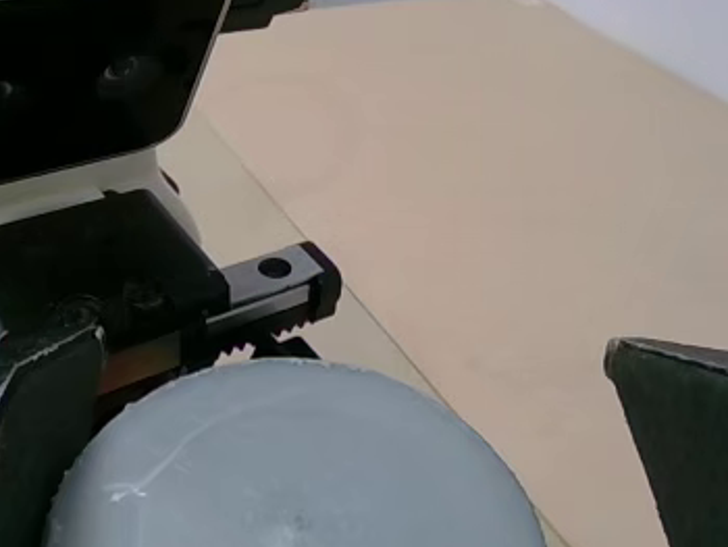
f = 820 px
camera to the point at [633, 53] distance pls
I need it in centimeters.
76.4 centimeters
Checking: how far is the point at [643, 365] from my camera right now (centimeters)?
9.4 centimeters
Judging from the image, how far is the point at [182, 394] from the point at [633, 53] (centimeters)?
75.8 centimeters
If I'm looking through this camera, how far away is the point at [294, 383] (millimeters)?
92 millimeters
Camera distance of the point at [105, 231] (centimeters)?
13.1 centimeters
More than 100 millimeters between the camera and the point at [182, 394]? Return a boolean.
false
